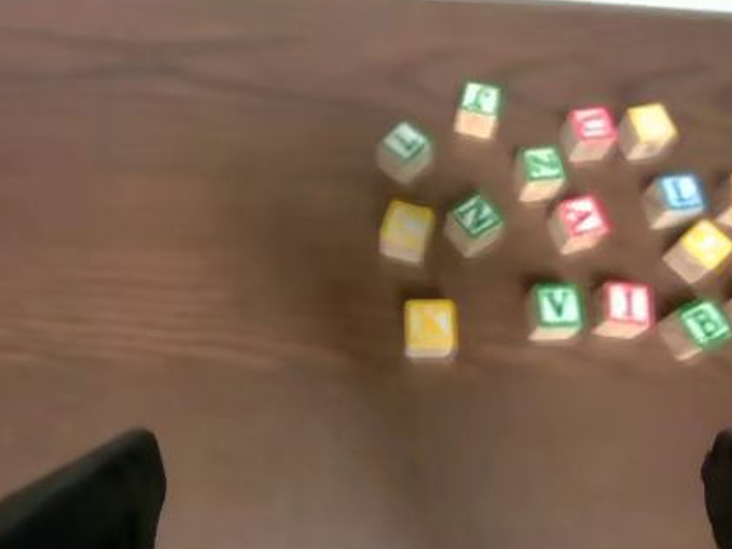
does the point at (80, 369) exceed 200 millimeters in distance from the camera
Format: JSON
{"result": true}
Depth reading at the yellow-faced cube near (428, 325) in mm? Format: JSON
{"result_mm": 360}
What distance is the point at (80, 463) from the camera at in mm? Format: JSON
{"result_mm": 83}
At what distance from the camera does the point at (437, 226) appear in mm? Format: JSON
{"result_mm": 420}
what is the distance from camera to the point at (219, 240) minus the distance to the point at (611, 308)
Answer in mm. Format: JSON
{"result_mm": 59}
Estimate the camera's range to the point at (256, 35). Answer in mm. Format: JSON
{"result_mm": 493}
